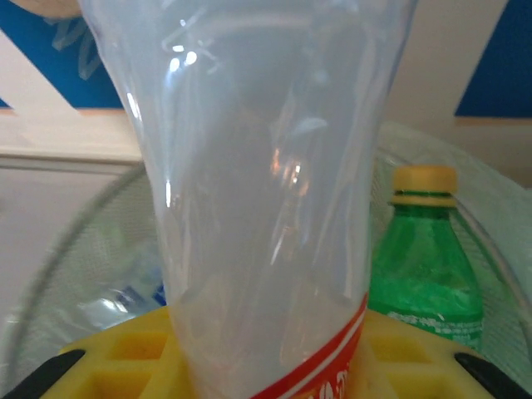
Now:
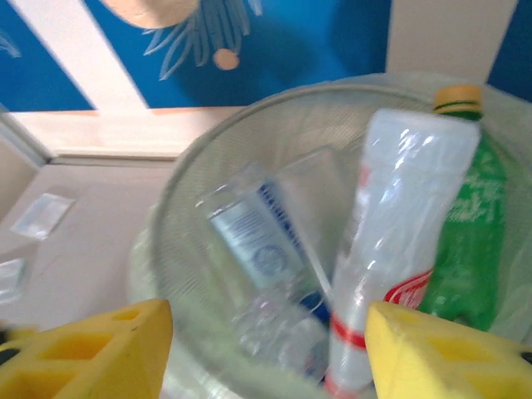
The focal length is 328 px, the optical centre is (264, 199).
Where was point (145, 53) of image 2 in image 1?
[53, 44]
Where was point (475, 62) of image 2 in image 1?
[454, 72]
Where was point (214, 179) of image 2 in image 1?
[109, 262]
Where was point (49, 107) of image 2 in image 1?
out of view
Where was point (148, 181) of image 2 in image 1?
[86, 190]
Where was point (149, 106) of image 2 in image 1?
[73, 106]
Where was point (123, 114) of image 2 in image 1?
[46, 114]
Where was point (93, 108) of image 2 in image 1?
[8, 107]
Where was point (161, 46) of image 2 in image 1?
[71, 39]
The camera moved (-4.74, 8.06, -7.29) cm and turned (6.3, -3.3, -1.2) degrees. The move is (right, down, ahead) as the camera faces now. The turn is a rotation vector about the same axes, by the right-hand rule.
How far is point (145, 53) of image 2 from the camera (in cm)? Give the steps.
Match in image 1: (53, 44)
Lens distortion: small
With the camera's turn undone = (53, 44) rotated by (-6.3, 3.3, 1.2) degrees = (90, 87)
Parallax in x = 90 − 145 = -55 px
Pixels from centre = 90 − 264 = -174 px
Depth = (focal length × move right − pixels from centre × move ahead) / parallax = (328 × (-4.74) − (-174) × (-7.29)) / (-55) = (-1554.72 − 1268.46) / (-55) = -2823.18 / (-55) = 51.3 cm
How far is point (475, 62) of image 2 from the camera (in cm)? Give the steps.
Match in image 1: (454, 72)
Lens distortion: small
With the camera's turn undone = (454, 72) rotated by (-6.3, 3.3, 1.2) degrees = (475, 112)
Parallax in y = 112 − 62 = 50 px
Pixels from centre = 112 − 199 = -87 px
Depth = (focal length × move down − pixels from centre × move ahead) / parallax = (328 × 8.06 − (-87) × (-7.29)) / 50 = (2643.68 − 634.23) / 50 = 2009.45 / 50 = 40.2 cm
